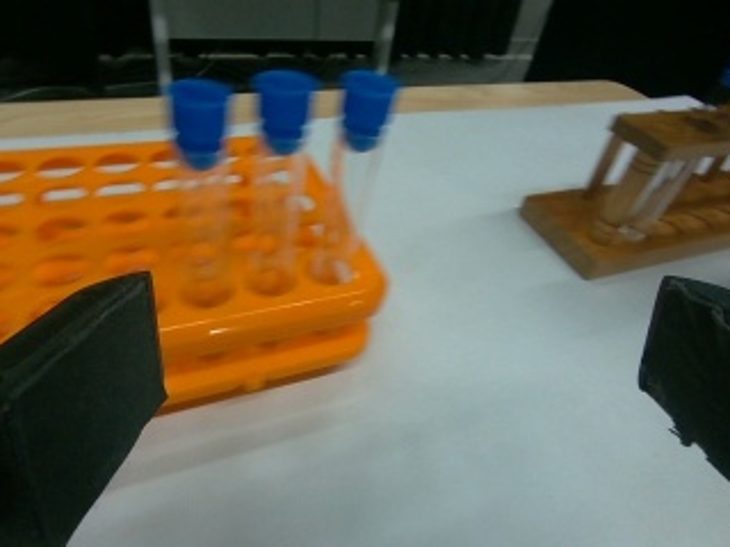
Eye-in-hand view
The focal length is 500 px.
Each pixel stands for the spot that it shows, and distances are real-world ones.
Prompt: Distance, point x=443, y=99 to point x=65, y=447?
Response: Approximately 50.9 centimeters

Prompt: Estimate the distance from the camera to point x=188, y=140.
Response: Approximately 12.7 centimeters

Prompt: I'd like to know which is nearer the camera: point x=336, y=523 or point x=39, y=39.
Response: Point x=336, y=523

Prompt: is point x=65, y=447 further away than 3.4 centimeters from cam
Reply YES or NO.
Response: YES

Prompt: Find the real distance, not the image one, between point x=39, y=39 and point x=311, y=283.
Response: Approximately 171.5 centimeters

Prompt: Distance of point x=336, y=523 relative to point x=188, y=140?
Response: Approximately 13.0 centimeters

